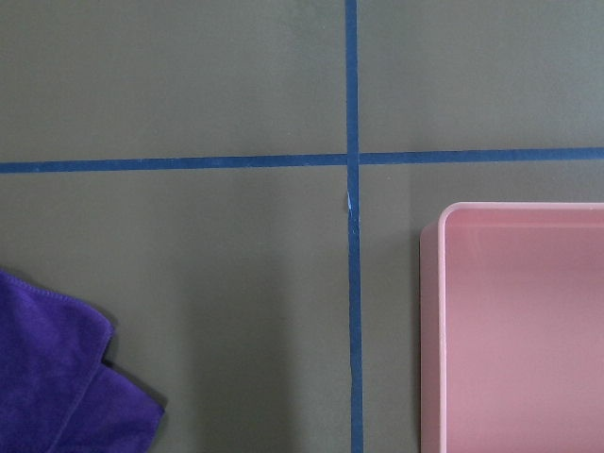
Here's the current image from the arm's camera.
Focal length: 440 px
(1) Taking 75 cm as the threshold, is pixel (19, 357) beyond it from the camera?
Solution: No.
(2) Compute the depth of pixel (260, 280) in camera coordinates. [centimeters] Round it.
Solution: The z-distance from the camera to pixel (260, 280) is 39 cm.
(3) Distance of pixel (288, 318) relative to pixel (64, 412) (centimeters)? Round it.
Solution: Pixel (64, 412) and pixel (288, 318) sit about 21 cm from each other.
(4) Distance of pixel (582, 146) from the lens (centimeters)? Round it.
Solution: From where the picture was taken, pixel (582, 146) is about 37 cm away.
